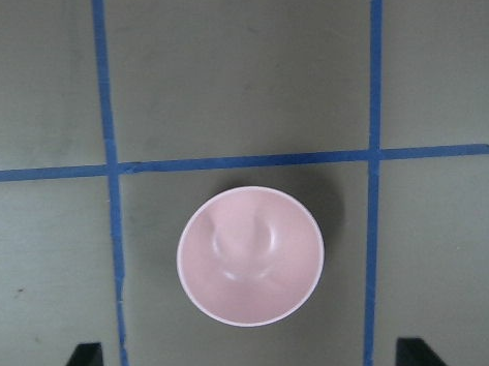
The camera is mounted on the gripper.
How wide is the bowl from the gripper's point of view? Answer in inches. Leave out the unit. 4.7
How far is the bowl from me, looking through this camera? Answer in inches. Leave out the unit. 17.3
